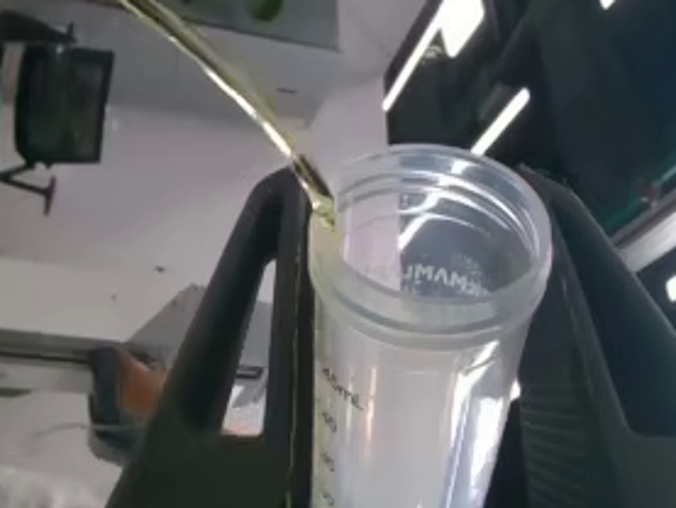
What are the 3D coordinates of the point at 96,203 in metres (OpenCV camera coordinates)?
(-1.064, -0.222, 3.504)

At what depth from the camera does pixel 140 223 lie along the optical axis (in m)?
3.540

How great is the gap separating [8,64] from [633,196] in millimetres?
2861

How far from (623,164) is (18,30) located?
10.268 feet

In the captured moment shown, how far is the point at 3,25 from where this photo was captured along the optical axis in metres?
2.198

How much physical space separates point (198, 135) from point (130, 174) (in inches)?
16.24

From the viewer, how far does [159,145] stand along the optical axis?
375.3cm

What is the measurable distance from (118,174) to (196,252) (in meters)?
0.507

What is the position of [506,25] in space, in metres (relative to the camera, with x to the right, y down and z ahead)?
(1.109, -1.501, 5.147)

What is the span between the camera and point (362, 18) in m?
4.326

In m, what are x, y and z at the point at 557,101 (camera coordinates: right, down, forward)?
(1.330, -0.924, 4.748)

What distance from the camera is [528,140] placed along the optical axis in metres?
5.052

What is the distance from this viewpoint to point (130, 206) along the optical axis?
356.1 cm

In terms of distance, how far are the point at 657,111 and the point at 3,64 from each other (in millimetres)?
3077

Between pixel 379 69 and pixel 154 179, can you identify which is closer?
pixel 154 179

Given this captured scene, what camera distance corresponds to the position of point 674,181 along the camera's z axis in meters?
3.630

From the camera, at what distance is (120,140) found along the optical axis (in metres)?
3.680

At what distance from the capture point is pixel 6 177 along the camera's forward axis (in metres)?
2.971

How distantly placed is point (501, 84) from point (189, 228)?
2622 mm
